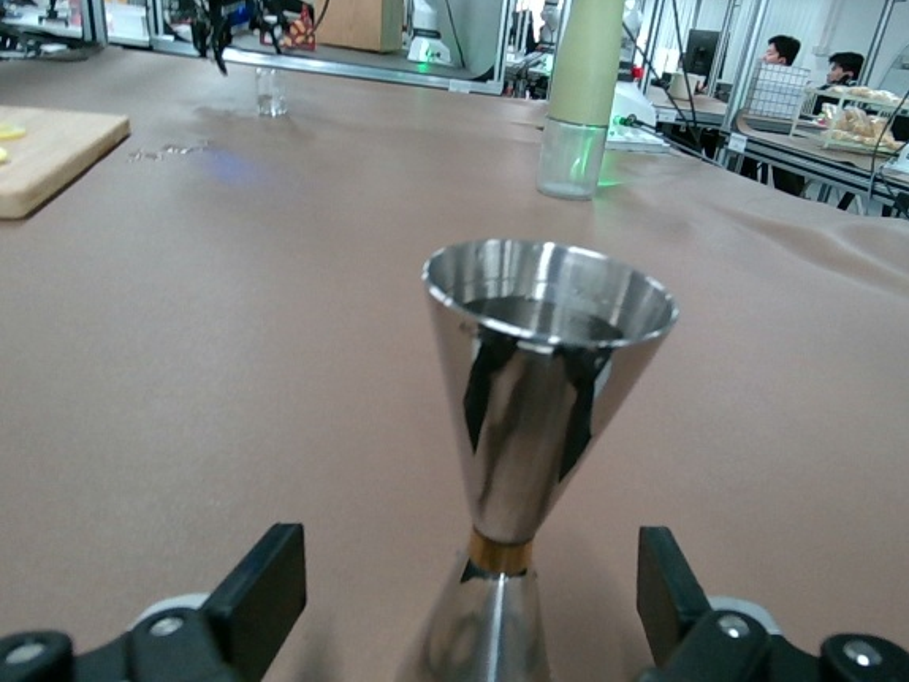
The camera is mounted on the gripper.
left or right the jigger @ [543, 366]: right
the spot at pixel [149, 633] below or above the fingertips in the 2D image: below
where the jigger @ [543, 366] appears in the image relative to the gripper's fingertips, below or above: above
